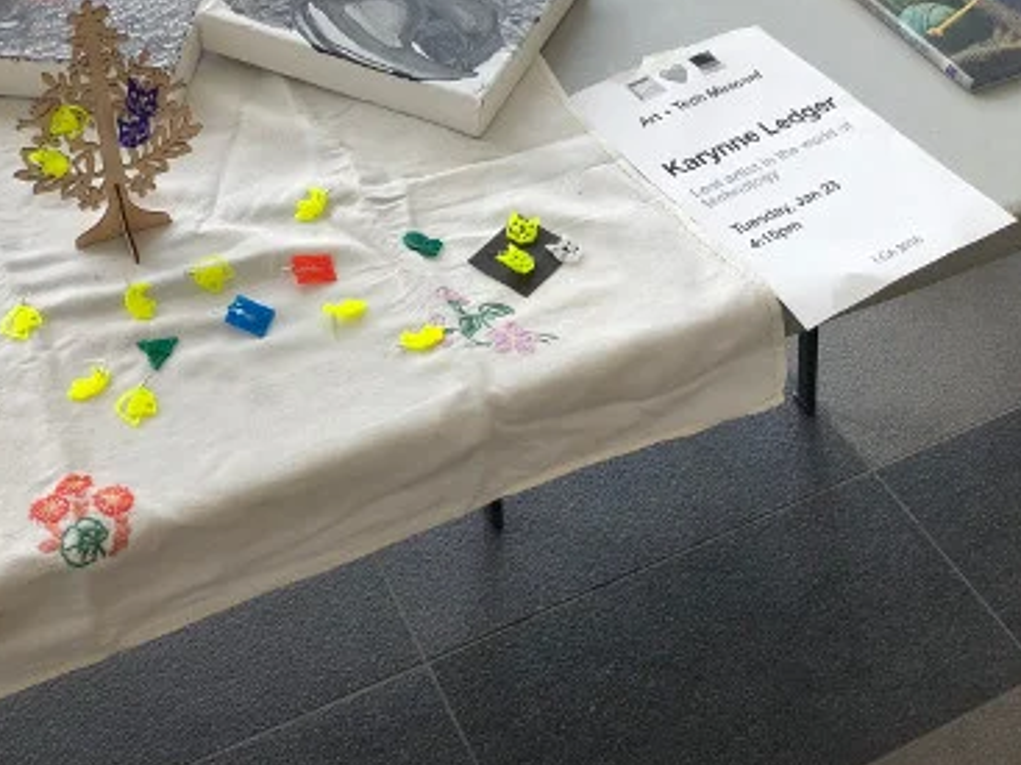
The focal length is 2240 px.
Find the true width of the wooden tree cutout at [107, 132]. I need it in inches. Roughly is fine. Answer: 6
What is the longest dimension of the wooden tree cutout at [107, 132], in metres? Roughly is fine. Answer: 0.21
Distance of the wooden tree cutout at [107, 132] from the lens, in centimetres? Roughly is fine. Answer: 180
